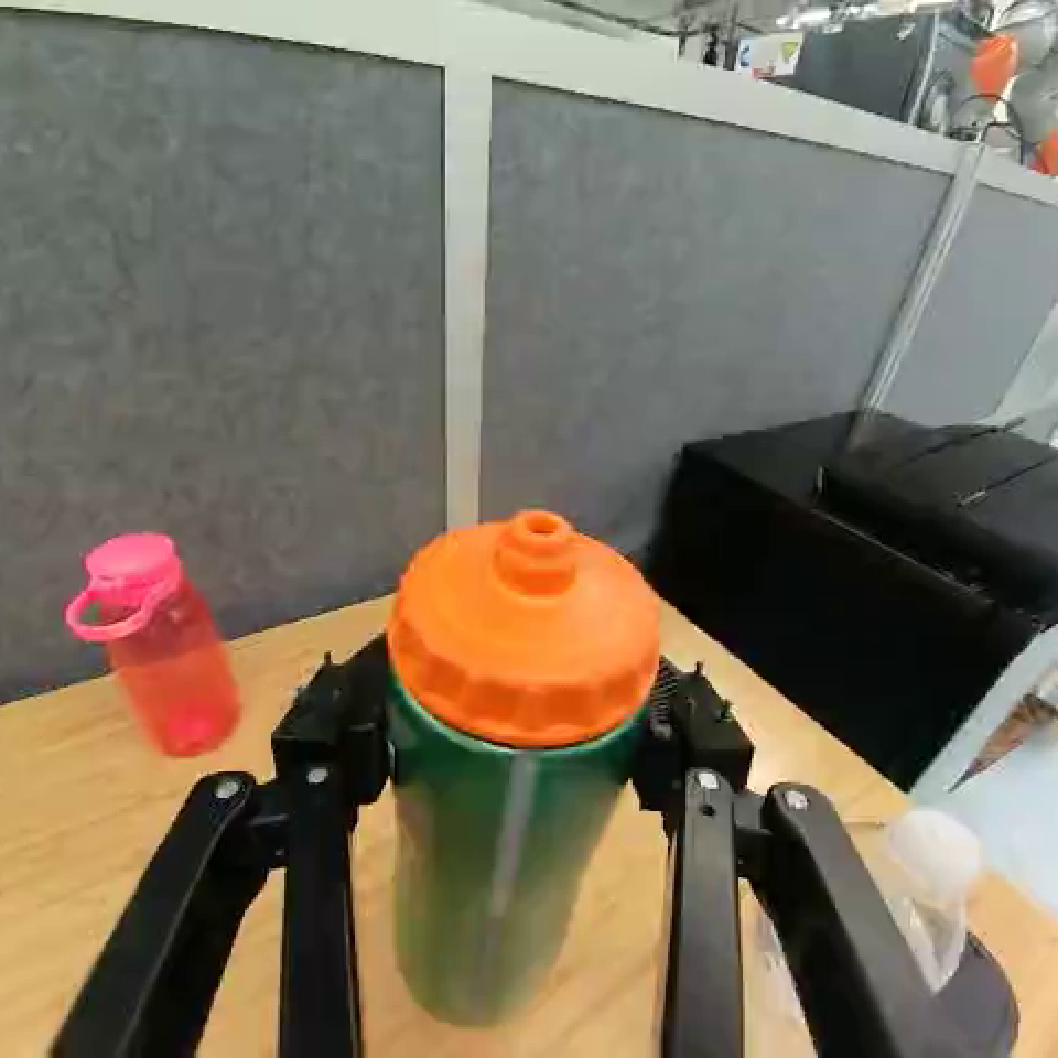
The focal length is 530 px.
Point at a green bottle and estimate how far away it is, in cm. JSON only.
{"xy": [523, 627], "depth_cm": 11.5}
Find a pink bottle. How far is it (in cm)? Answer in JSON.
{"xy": [155, 629], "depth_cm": 33.8}
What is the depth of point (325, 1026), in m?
0.078
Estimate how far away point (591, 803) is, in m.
0.135
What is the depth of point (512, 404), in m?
0.582
